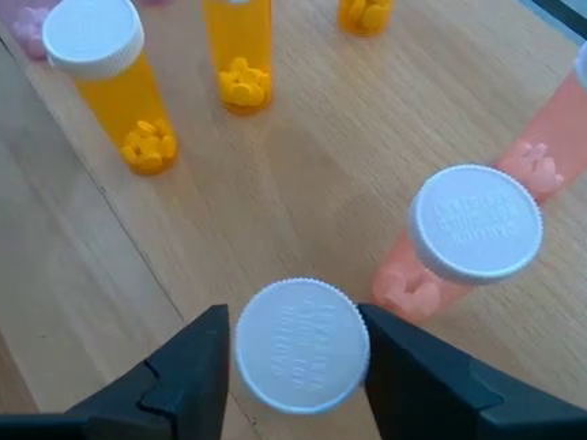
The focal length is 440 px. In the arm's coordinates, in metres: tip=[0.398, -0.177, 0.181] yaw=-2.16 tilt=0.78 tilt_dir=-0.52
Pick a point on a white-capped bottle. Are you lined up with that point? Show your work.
White-capped bottle: pixel (303, 343)
Where the gripper would land if it went straight down: (301, 321)
Gap right in the image ~ -0.001 m
Gap up in the image ~ -0.010 m
Image right, in the arm's axes = (cos(yaw), sin(yaw)) = (cos(-2.16), sin(-2.16)) = (-0.556, -0.831)
Image up, in the arm's axes = (-sin(yaw), cos(yaw)) = (0.831, -0.556)
Move = gap right * image right + gap up * image up = -0.001 * (-0.556, -0.831) + (-0.010) * (0.831, -0.556) = (-0.008, 0.006) m
Target = tip + move = (0.398, -0.177) + (-0.008, 0.006) = (0.390, -0.171) m
Distance to move = sqrt((-0.008)**2 + 0.006**2) = 0.010 m
Lined up (within 0.02 m)? 0.010 < 0.02, so yes
